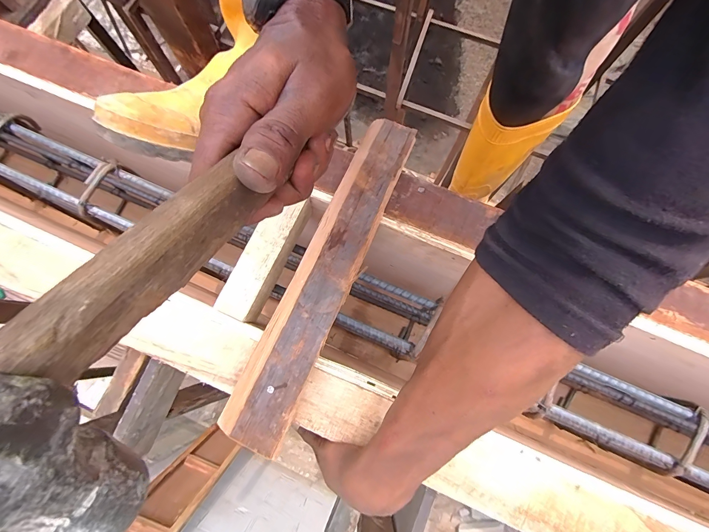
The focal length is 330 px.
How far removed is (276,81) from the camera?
0.158 m

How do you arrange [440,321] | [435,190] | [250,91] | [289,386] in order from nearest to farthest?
[250,91]
[440,321]
[289,386]
[435,190]

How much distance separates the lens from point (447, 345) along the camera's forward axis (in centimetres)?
20.9

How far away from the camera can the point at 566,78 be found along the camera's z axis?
0.387 m

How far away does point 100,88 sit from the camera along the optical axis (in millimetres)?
396

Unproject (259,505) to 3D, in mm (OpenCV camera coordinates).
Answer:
(-648, 1634, 2232)

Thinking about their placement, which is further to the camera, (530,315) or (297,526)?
(297,526)

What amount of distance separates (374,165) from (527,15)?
0.258m

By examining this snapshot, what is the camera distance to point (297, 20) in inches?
6.91

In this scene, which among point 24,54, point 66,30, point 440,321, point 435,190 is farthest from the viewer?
point 66,30

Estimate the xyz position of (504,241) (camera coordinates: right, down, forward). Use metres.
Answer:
(0.088, -0.014, 0.191)

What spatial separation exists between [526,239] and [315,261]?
0.204m

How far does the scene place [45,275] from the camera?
0.350 metres

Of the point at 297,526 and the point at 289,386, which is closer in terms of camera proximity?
the point at 289,386

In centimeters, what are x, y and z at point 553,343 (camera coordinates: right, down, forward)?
(10.0, 3.9, 16.5)

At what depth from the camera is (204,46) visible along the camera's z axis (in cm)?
48.1

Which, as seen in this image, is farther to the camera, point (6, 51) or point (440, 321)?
point (6, 51)

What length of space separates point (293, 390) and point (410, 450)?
0.394 feet

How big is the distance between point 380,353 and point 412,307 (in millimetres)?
148

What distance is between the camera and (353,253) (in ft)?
1.082

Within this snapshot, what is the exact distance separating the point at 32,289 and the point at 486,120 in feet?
1.942

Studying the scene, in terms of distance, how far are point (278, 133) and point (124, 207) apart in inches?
27.01

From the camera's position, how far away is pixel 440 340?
21.7cm
